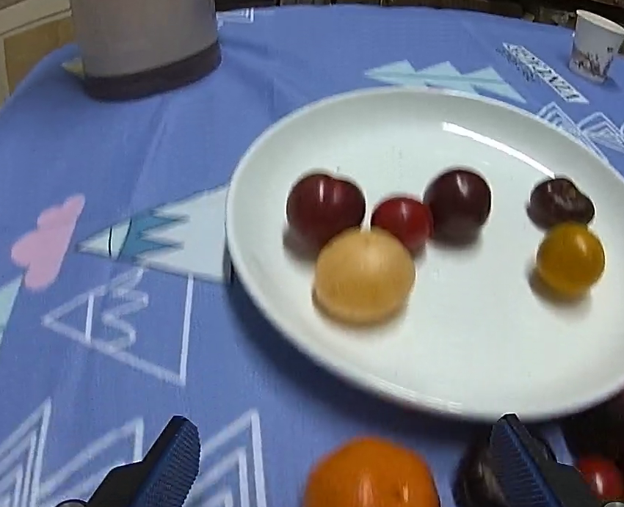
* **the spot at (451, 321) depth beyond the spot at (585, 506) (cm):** 14.4
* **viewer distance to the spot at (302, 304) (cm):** 21.2
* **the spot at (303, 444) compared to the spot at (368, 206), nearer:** spot at (303, 444)
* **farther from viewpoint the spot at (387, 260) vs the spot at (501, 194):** spot at (501, 194)
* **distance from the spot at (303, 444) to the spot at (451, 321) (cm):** 9.3
